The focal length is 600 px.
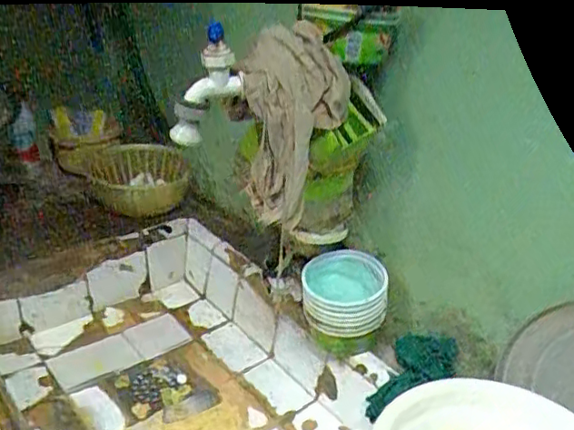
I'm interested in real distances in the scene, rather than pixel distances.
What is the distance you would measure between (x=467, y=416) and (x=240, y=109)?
1.401ft

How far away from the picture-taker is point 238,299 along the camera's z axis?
3.233 ft

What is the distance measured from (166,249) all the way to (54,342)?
0.23 m

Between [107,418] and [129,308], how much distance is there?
0.22 meters

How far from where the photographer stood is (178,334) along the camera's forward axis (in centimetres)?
96.6

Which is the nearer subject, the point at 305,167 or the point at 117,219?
the point at 305,167

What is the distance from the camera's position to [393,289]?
0.81 meters

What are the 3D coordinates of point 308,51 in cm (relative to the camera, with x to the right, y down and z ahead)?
(2.2, -16.7, 60.8)

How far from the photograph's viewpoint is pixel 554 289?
63.1cm

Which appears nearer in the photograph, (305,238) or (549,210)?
(549,210)

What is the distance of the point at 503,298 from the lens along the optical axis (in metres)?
0.68

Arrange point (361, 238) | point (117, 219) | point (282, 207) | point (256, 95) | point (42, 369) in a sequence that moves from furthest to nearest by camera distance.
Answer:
point (117, 219)
point (42, 369)
point (361, 238)
point (282, 207)
point (256, 95)

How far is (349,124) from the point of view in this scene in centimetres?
65.4

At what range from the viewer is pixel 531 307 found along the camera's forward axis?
649 mm

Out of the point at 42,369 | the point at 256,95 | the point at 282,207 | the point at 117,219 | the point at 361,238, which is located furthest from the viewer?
the point at 117,219

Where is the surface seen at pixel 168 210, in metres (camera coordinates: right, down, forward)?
(-0.207, -0.009, 1.039)

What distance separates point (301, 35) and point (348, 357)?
43.4 centimetres

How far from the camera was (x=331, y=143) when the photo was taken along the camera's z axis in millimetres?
644

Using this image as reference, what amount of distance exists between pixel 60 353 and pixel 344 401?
1.447 ft

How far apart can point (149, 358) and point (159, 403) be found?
9.5 cm

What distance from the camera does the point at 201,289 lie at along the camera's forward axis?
41.82 inches

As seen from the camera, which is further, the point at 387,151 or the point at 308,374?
the point at 308,374

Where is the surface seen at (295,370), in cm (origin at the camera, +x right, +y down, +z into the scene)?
(1.3, 23.5, 89.8)
